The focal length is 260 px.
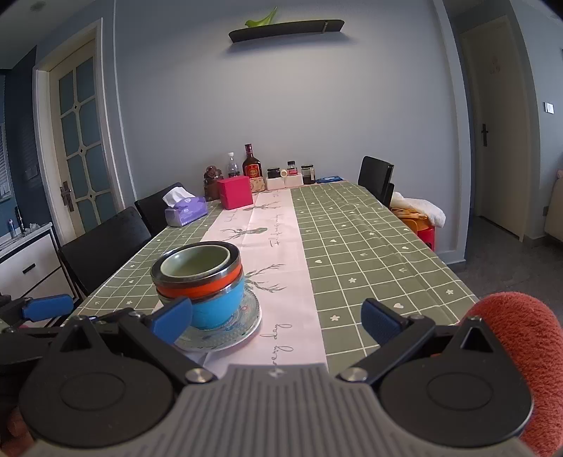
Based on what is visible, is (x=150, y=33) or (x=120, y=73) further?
(x=120, y=73)

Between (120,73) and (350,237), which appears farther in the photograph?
(120,73)

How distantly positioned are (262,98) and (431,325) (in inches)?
57.40

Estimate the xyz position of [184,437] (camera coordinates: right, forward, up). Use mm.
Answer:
(-17, 35, -36)

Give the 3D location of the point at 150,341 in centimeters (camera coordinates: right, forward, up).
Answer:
(-3.9, 7.0, -3.2)

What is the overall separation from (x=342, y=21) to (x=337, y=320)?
1.39 meters

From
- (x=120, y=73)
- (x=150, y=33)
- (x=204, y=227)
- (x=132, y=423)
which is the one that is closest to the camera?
(x=132, y=423)

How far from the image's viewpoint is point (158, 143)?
139.4cm

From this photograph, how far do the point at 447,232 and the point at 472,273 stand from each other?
1.325ft

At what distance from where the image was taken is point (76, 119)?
4.708ft

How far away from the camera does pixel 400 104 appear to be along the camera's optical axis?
127.1 centimetres

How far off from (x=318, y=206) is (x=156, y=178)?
105.6cm

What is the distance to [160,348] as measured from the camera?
0.07 metres

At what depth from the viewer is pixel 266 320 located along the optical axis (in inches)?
15.48

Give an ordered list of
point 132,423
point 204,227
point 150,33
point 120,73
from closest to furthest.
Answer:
point 132,423 → point 204,227 → point 150,33 → point 120,73

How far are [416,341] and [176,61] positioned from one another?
1.68m

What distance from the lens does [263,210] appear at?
3.278 feet

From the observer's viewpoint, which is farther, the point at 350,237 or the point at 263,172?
the point at 263,172

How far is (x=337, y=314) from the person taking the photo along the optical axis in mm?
379

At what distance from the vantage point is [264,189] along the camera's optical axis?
1376mm

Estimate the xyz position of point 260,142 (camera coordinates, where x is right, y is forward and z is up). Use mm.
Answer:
(-93, 1383, 517)

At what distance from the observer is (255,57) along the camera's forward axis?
1.21m

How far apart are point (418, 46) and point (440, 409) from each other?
5.942 feet
